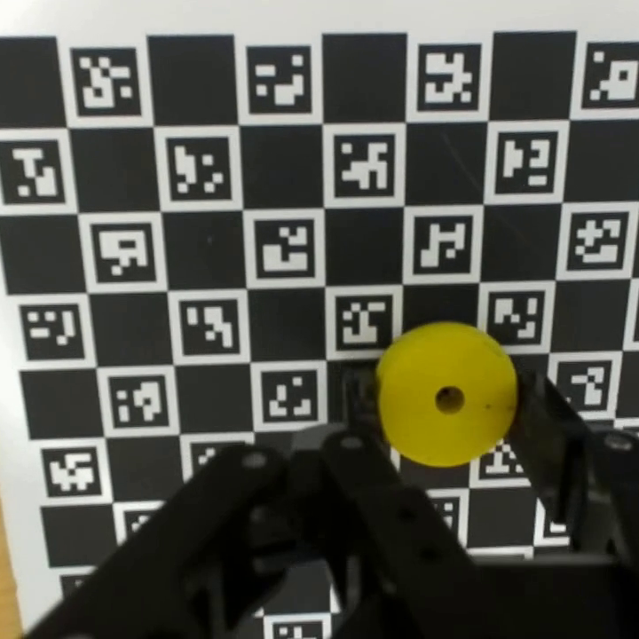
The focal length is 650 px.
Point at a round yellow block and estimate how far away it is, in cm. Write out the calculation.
Location: (445, 371)
Endpoints: (445, 322), (449, 466)
Apparent span = sqrt((449 - 445)^2 + (466 - 322)^2) = 144 px
Physical span ≈ 3.7 cm
Depth = focal length * physical span / apparent span = 650 * 3.7 / 144 = 16.7 cm
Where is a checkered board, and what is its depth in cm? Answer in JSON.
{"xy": [264, 183], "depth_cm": 15.8}
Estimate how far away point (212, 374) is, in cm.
17.1
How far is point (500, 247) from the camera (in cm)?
16.5
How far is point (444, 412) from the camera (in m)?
0.161
